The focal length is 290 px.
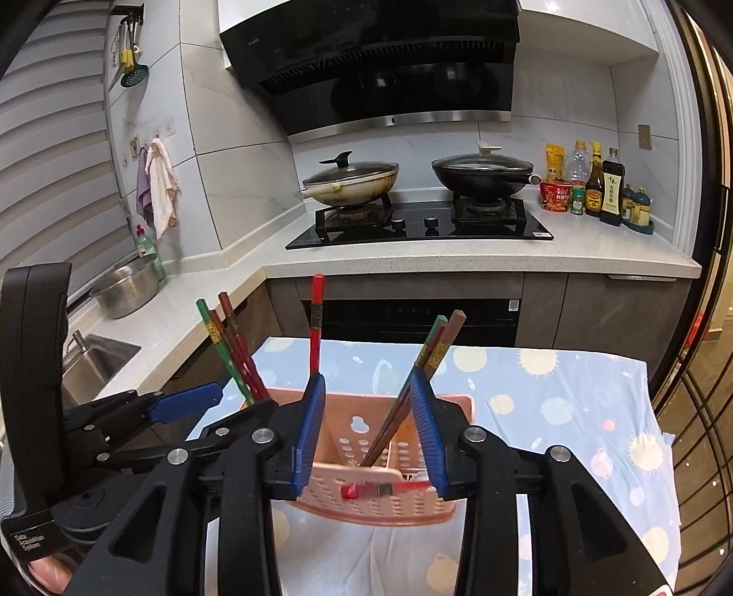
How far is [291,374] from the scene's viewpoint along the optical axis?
0.450 metres

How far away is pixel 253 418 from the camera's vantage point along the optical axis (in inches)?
5.22

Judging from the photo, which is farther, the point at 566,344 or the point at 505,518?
the point at 566,344

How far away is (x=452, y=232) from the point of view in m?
0.740

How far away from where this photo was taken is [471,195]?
779 mm

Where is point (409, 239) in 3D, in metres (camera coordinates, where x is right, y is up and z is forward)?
(0.112, 0.152, 0.740)

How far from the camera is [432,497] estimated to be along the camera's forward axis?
0.187 m

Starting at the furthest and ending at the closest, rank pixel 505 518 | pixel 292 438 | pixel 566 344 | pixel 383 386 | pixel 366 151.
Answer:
pixel 366 151
pixel 566 344
pixel 383 386
pixel 292 438
pixel 505 518

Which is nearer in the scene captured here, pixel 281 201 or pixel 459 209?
pixel 459 209

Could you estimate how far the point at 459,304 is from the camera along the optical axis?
0.698 m

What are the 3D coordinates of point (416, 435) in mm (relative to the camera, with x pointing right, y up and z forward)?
(44, -120, 232)

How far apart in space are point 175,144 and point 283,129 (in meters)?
0.544

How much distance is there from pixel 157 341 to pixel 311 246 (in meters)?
0.491

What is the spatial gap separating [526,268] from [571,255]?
12.0 centimetres

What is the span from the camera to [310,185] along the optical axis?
842 mm

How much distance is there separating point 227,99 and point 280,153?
0.369 metres

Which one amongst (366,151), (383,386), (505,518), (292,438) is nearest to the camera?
(505,518)

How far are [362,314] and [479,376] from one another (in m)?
0.442

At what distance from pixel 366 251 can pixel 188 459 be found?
2.216ft

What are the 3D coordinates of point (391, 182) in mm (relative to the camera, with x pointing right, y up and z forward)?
(77, 364, 868)

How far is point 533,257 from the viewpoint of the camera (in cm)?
57.5

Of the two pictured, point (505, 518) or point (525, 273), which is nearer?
point (505, 518)

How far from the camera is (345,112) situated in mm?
940
